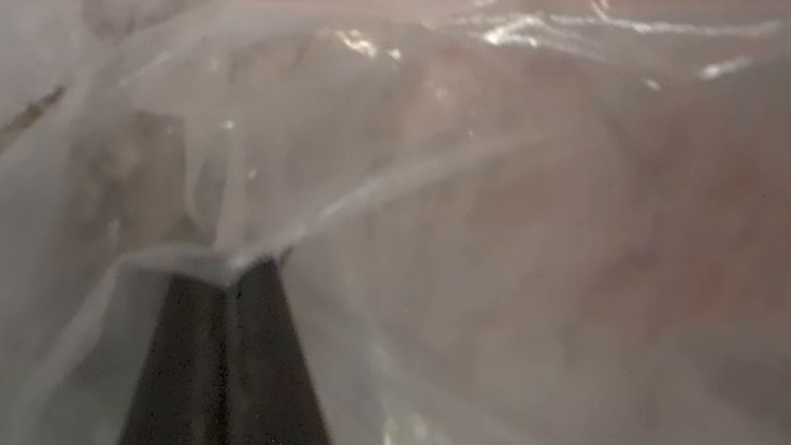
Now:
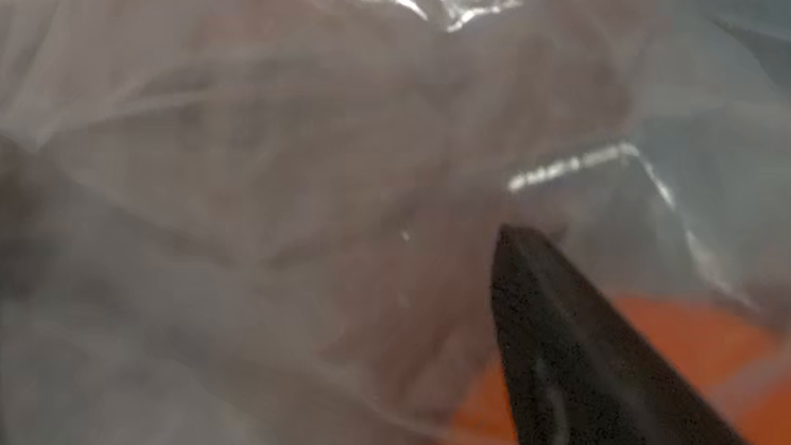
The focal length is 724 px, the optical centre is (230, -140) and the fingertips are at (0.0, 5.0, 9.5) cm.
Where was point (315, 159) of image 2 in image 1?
[521, 223]
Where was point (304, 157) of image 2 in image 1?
[507, 228]
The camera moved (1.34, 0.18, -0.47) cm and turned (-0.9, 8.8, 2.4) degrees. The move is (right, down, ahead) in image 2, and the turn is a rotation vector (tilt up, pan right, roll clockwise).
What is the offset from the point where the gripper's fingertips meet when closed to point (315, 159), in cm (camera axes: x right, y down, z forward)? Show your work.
Match in image 1: (521, 223)
Lens distortion: small
Without the rotation = (521, 223) rotated by (0.9, -8.8, -2.4) degrees = (410, 182)
Parallax in x = 410 - 315 = 95 px
Pixels from centre = 410 - 230 = 180 px
Depth = (focal length · move right - pixels from centre · move ahead) / parallax = (724 · 1.34 - 180 · (-0.47)) / 95 = (970.16 - (-84.6)) / 95 = 1054.76 / 95 = 11.1 cm
Right of the camera ≈ 1.3 cm
Down from the camera ≈ 4.3 cm
From the fingertips = (right, down, depth) - fingertips = (1.3, 4.3, 11.1) - (0.0, 5.0, 9.5) = (1.3, -0.7, 1.6) cm
Between the fingers? no
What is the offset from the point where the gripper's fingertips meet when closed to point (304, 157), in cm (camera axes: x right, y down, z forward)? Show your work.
Match in image 1: (507, 228)
Lens distortion: small
Without the rotation = (507, 228) rotated by (0.9, -8.8, -2.4) degrees = (398, 188)
Parallax in x = 398 - 304 = 94 px
Pixels from centre = 398 - 230 = 168 px
Depth = (focal length · move right - pixels from centre · move ahead) / parallax = (724 · 1.34 - 168 · (-0.47)) / 94 = (970.16 - (-78.96)) / 94 = 1049.12 / 94 = 11.2 cm
Right of the camera ≈ 1.1 cm
Down from the camera ≈ 4.3 cm
From the fingertips = (right, down, depth) - fingertips = (1.1, 4.3, 11.2) - (0.0, 5.0, 9.5) = (1.1, -0.7, 1.7) cm
Between the fingers? no
